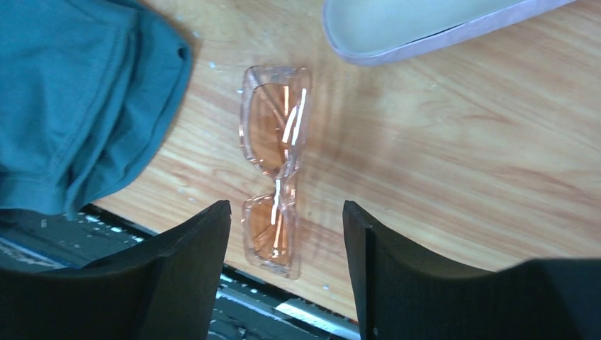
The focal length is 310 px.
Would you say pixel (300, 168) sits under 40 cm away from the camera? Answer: Yes
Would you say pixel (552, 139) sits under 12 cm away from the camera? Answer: No
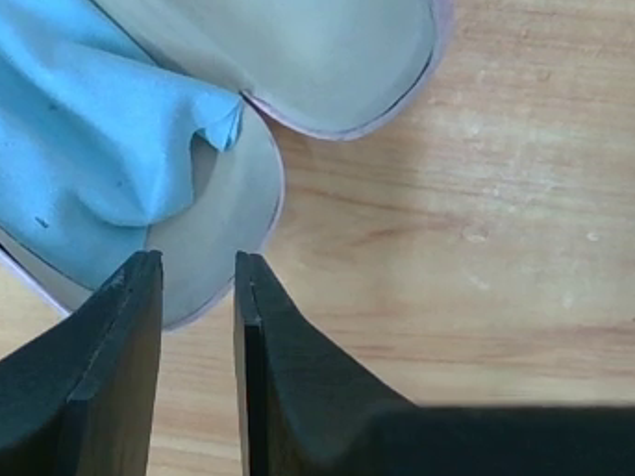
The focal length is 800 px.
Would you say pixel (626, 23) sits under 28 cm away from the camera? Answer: Yes
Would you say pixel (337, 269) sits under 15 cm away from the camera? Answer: No
